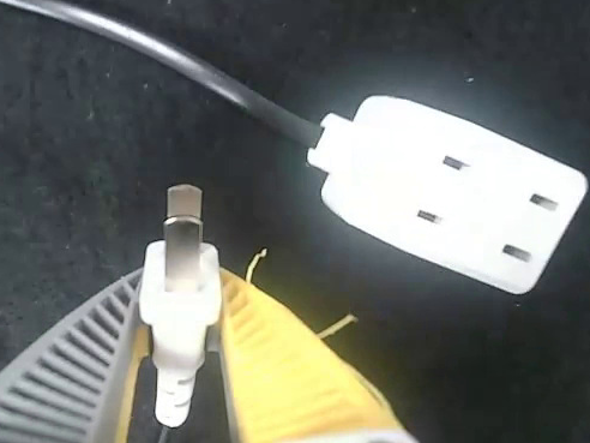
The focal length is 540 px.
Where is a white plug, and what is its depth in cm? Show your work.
Position in the image: (445, 190)
Edges: (323, 134), (558, 240)
Span in the image = √((558 − 323)² + (240 − 134)²) = 258 px
Actual span ≈ 5.6 cm
Depth = focal length × actual span ÷ span in the image = 540 × 5.6 ÷ 258 = 11.7 cm
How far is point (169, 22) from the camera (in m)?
0.13
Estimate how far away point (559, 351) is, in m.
0.15
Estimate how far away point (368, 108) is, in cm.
12.4
